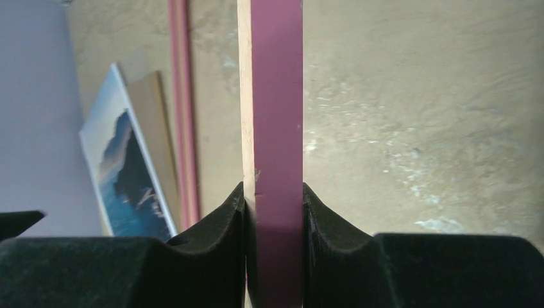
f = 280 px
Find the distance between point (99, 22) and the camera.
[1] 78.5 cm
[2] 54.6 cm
2
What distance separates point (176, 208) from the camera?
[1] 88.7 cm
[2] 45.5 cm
2
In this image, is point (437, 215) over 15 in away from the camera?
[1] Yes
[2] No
2
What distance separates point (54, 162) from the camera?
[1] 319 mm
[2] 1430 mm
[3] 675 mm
3
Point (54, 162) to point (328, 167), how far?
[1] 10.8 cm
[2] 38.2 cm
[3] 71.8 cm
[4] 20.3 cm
3
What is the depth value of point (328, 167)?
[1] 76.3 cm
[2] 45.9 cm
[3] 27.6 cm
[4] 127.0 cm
3
